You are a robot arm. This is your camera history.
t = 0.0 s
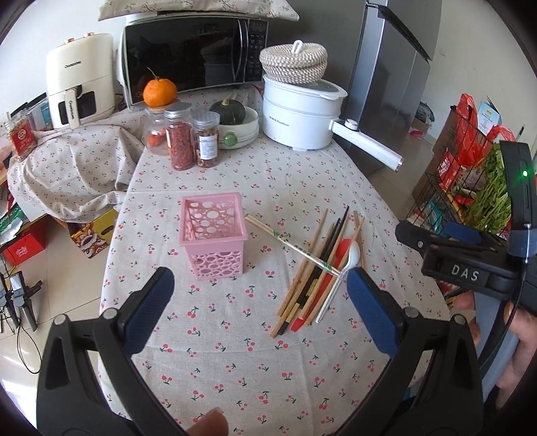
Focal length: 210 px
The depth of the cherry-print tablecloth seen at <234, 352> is 21.3 cm.
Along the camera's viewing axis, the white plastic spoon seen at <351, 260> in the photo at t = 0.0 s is 29.9 cm out.
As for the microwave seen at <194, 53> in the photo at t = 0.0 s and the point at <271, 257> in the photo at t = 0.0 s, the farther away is the microwave seen at <194, 53> in the photo at t = 0.0 s.
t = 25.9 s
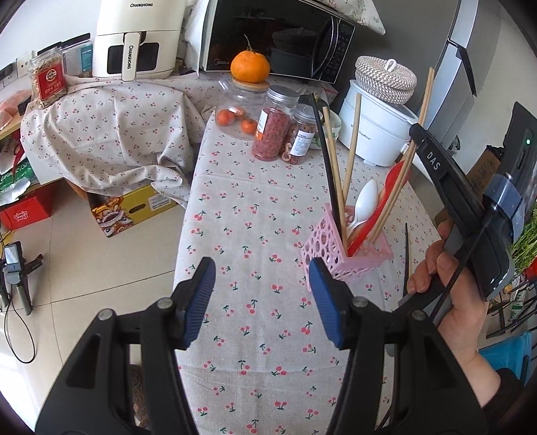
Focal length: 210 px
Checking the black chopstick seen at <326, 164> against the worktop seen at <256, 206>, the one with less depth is the black chopstick.
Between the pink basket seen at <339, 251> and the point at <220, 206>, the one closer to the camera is the pink basket seen at <339, 251>.
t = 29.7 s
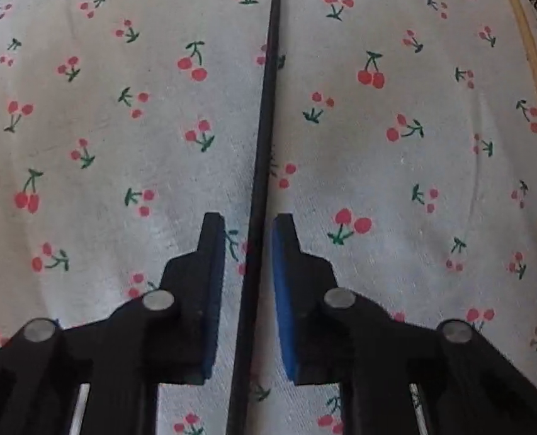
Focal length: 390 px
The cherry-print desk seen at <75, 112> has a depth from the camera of 13.7 cm.
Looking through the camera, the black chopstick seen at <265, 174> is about 14.2 cm away.
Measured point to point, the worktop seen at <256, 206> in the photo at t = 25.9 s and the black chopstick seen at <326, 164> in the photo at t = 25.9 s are 16.2 cm apart.
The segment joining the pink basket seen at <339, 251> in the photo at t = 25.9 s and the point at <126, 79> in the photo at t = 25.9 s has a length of 50.2 cm.
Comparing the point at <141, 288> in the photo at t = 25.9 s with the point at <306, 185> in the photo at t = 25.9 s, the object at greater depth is the point at <141, 288> in the photo at t = 25.9 s.
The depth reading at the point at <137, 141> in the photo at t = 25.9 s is 43.8 cm.
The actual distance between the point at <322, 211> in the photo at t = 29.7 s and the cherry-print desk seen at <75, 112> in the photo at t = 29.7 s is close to 10.4 cm.
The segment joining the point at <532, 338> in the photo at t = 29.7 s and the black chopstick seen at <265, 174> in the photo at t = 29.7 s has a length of 14.6 cm.
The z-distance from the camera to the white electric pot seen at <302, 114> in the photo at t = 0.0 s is 45.2 cm.
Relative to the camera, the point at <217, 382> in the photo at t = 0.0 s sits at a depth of 18.1 cm.
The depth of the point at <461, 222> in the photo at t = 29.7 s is 14.8 cm.
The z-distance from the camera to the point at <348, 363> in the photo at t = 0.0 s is 20.1 cm.
